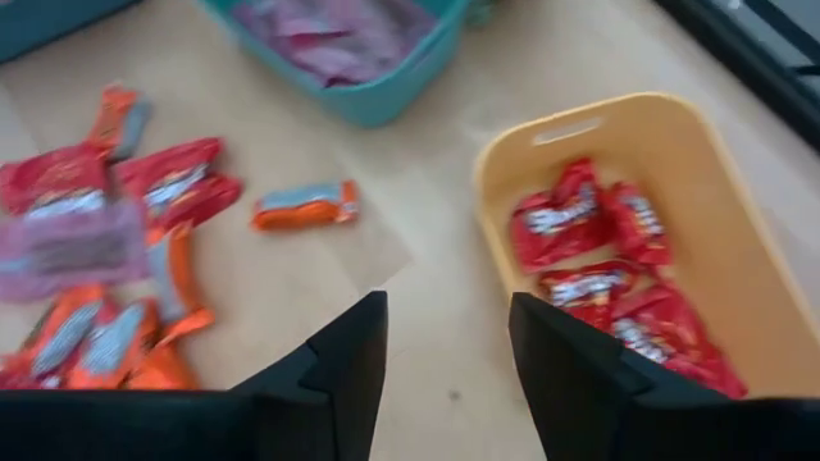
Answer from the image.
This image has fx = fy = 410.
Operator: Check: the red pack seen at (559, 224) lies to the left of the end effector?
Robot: no
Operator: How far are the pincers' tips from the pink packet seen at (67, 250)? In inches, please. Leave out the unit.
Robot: 13.3
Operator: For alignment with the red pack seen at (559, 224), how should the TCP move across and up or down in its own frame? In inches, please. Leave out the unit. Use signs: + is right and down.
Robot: 3.6, 1.6
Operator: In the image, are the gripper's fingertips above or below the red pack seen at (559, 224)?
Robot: below
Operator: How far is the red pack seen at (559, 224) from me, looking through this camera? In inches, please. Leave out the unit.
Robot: 11.3
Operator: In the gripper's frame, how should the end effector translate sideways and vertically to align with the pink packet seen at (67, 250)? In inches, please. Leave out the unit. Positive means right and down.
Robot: -10.8, 2.6
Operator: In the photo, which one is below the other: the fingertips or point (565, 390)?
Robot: point (565, 390)
